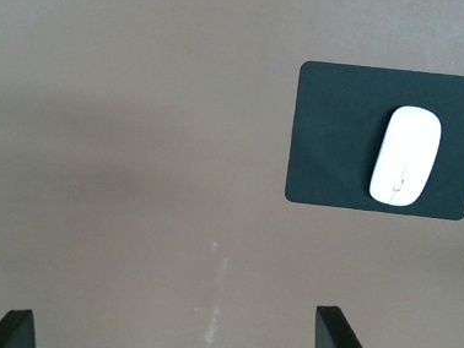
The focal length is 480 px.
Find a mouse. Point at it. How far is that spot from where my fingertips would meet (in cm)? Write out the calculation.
Where the fingertips would meet: at (177, 317), depth ≈ 16.4 cm
Mouse: at (413, 137), depth ≈ 50.6 cm
Ahead = object depth − fingertip depth = 50.6 − 16.4 = 34.2 cm
Right of the fingertips ≈ 23.0 cm
Down from the fingertips ≈ -6.2 cm
Straight-line distance = √(ahead² + right² + down²) = √(34.2² + 23.0² + (-6.2)²) = 41.7 cm
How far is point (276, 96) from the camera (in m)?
0.532
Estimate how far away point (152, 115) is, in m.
0.548
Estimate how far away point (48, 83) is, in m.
0.551
